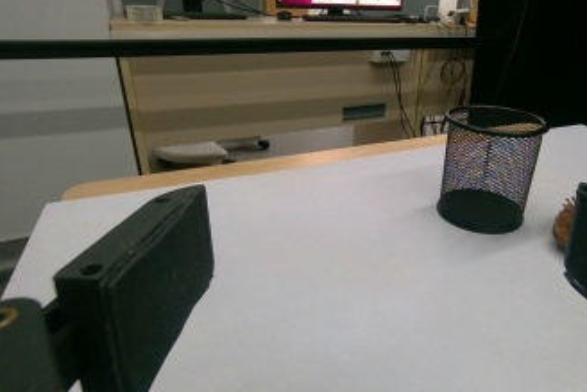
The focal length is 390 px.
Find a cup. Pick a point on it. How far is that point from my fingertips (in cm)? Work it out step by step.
Where the fingertips would meet: pixel (379, 202), depth ≈ 11.4 cm
Cup: pixel (489, 169), depth ≈ 32.9 cm
Forward = object depth - fingertip depth = 32.9 - 11.4 = 21.5 cm
Right of the fingertips ≈ 11.2 cm
Down from the fingertips ≈ -1.4 cm
Distance = √(forward² + right² + down²) = √(21.5² + 11.2² + (-1.4)²) = 24.3 cm
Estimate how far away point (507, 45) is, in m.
1.462
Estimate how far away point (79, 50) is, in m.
0.918
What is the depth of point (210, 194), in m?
0.412
